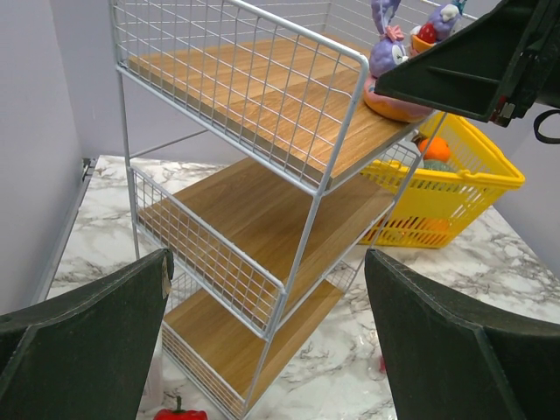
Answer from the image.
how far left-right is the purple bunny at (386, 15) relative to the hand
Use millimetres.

Right: 88 mm.

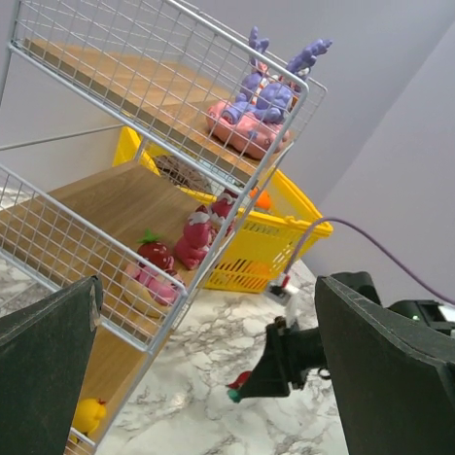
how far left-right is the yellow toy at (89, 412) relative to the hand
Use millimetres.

Left: 149 mm.

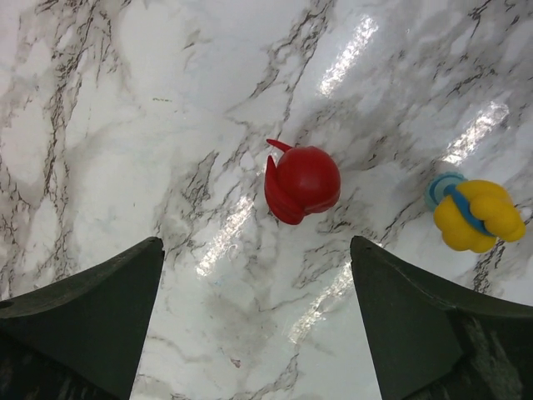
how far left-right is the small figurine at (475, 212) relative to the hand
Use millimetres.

Right: 88 mm.

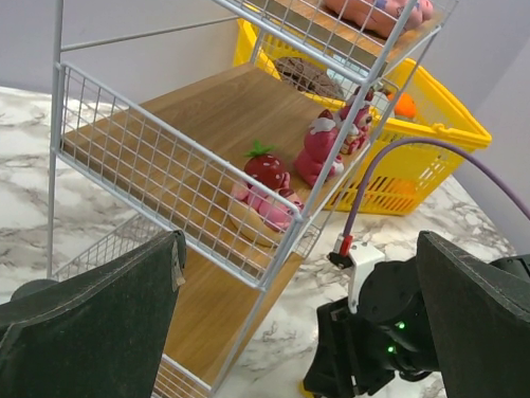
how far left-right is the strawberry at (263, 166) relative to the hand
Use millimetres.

Left: 32 mm.

